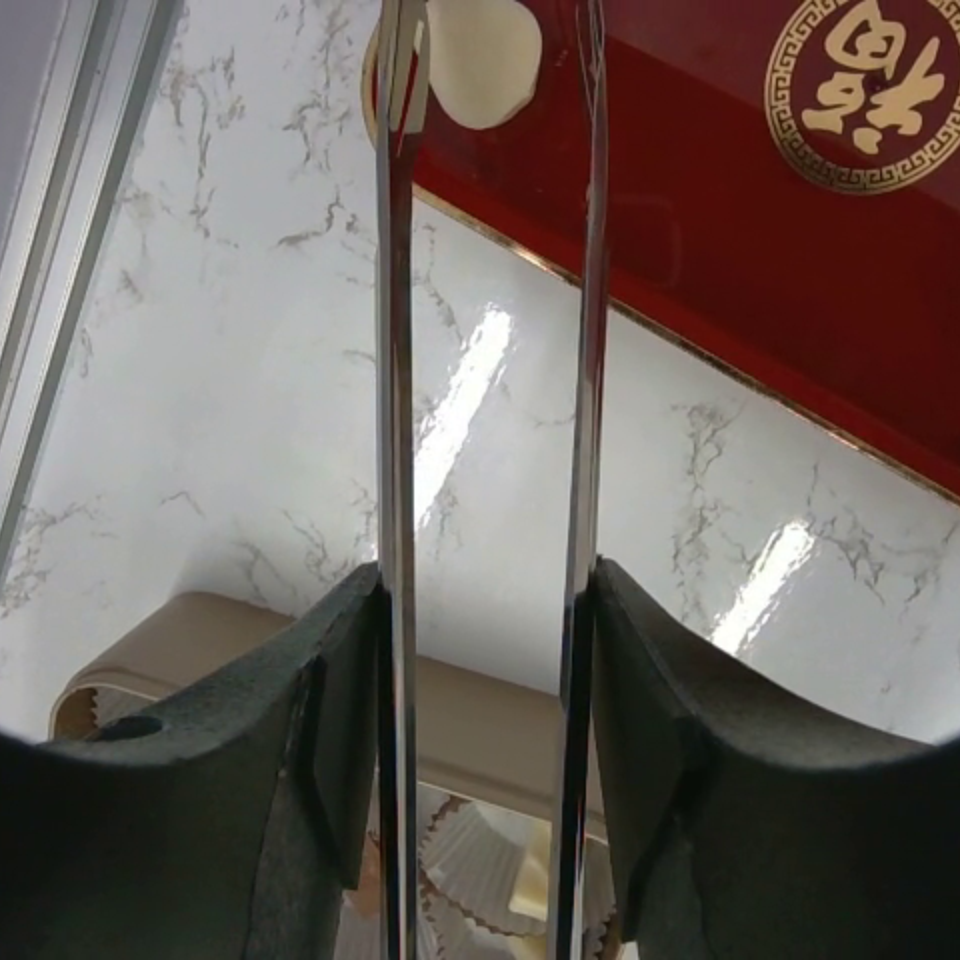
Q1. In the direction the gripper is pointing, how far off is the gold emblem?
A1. approx. 129 mm

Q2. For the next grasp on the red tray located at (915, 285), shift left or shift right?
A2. right

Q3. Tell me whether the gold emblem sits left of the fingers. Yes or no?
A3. no

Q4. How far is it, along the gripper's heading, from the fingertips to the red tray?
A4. approx. 98 mm

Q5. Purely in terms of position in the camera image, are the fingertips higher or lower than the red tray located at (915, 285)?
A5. lower

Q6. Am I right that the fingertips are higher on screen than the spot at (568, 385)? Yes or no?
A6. no

